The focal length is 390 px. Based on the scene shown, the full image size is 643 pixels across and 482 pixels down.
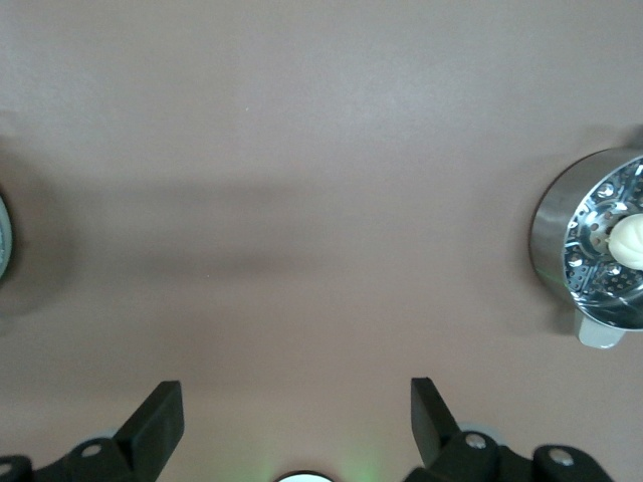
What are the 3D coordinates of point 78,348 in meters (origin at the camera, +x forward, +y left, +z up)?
(0.598, 0.381, -0.165)

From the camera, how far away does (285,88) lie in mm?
496

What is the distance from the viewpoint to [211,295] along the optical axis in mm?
574

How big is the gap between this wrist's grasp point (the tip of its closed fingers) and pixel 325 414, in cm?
52.2

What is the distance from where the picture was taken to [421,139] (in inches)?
20.28

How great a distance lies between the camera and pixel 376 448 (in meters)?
0.656

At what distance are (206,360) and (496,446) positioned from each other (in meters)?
0.567

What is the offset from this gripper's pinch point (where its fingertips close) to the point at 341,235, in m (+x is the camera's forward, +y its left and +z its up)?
(0.386, -0.035, 0.070)

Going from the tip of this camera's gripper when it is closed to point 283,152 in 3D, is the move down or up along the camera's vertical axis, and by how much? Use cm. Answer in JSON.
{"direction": "up", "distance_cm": 18.0}

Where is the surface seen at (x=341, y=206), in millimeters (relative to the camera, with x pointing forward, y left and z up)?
(539, -24, 50)

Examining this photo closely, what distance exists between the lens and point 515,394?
0.630m

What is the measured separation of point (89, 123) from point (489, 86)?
0.522 metres

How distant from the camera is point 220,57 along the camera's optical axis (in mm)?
484

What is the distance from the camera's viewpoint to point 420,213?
1.782ft

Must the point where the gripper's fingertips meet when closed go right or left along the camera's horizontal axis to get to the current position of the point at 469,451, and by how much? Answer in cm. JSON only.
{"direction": "right", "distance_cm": 4.9}

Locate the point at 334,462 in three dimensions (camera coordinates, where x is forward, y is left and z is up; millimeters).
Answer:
(663, -17, -378)

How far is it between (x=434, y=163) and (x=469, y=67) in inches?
4.93

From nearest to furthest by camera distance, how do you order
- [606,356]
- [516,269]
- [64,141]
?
[64,141]
[516,269]
[606,356]

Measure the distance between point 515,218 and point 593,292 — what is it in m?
0.175

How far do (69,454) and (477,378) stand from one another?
2.061 feet

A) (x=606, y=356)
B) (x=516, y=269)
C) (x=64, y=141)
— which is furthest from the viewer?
(x=606, y=356)

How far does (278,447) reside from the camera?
2.144 feet

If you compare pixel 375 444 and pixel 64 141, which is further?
pixel 375 444

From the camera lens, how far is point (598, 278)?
0.574 metres

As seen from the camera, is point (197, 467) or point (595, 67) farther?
point (197, 467)

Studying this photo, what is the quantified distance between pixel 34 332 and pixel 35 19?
0.437m

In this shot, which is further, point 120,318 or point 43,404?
point 43,404
